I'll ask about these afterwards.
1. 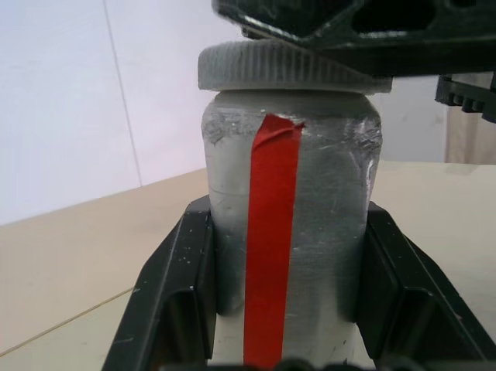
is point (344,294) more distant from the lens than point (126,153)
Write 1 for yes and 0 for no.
0
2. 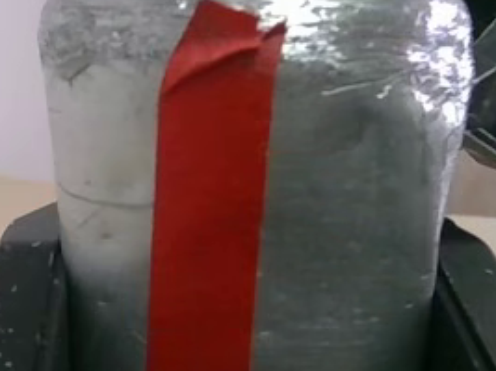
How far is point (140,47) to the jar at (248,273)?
About 0.9 inches, straight-line.
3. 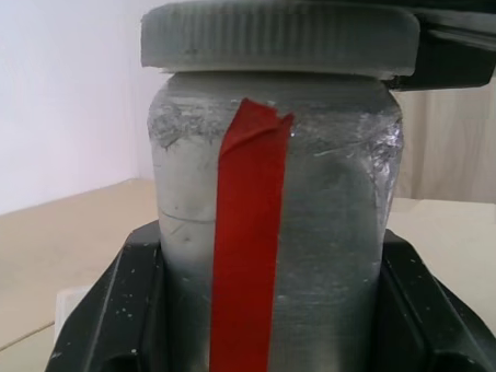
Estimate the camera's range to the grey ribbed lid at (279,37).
Roughly 2.4 inches.
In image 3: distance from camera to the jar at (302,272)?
I'd estimate 2.6 inches.
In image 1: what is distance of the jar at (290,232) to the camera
It's 2.6 inches away.
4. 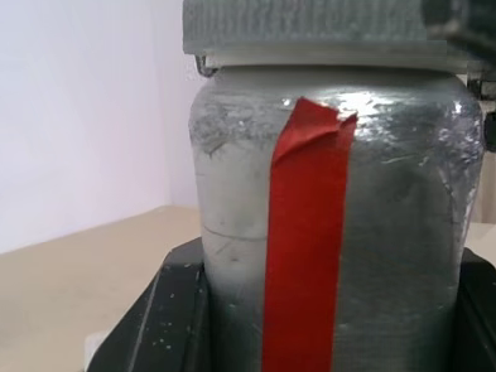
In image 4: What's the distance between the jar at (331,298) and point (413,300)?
My estimate is 0.4 inches.
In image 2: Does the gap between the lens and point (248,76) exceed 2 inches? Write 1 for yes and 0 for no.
1
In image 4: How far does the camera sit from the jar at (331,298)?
Roughly 2.5 inches.
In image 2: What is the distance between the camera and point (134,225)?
Approximately 2.6 inches.
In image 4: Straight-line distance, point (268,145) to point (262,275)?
0.7 inches or so.
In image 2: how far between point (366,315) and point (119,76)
It's about 1.2 inches.
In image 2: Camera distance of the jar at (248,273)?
Looks like 2.6 inches.
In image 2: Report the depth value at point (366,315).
Close to 2.7 inches.
